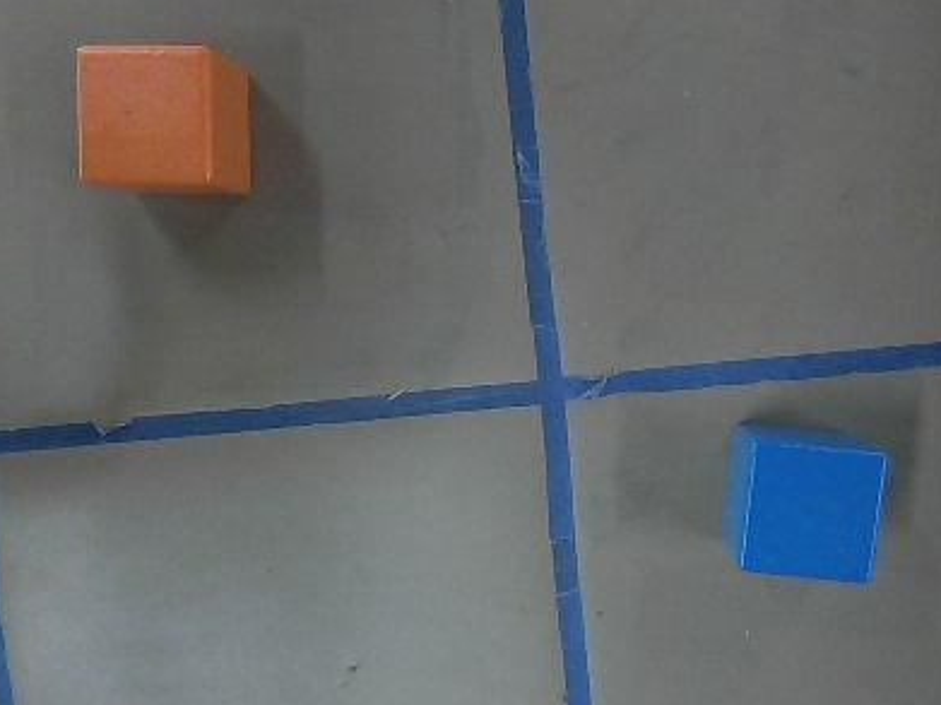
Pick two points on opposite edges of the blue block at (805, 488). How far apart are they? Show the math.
Real size ≈ 5.2 cm
Edges: (795, 575), (812, 431)
Size in the image = sqrt((812 - 795)^2 + (575 - 431)^2) = 145 px
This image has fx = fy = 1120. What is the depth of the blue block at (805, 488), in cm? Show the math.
Depth = focal length * real size / size in the image = 1120 * 5.2 / 145 = 40.2 cm
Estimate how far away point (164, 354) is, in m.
0.461
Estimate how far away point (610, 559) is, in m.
0.460
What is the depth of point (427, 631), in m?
0.467
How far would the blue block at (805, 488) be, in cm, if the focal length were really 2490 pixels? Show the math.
Depth = focal length * real size / size in the image = 2490 * 5.2 / 145 = 89.3 cm
